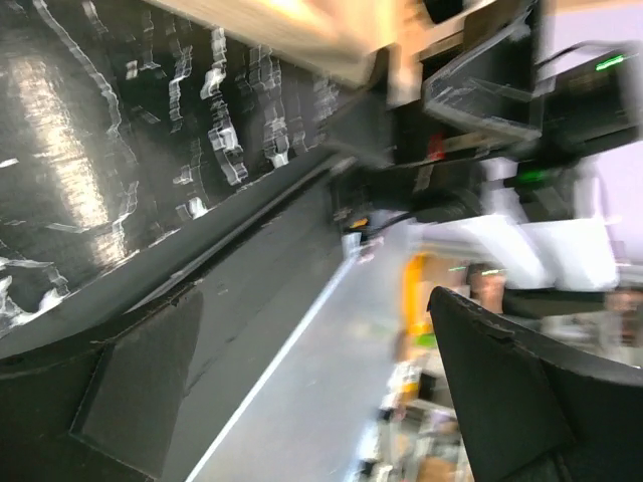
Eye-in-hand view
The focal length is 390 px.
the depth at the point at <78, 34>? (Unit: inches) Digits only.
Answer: 6.9
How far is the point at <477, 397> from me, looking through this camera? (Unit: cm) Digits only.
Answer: 10.8
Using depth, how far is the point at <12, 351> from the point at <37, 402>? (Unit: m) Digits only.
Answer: 0.134
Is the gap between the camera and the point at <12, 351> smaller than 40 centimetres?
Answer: yes
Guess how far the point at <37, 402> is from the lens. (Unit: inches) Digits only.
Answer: 2.4
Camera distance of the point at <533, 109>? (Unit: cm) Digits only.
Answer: 23.3
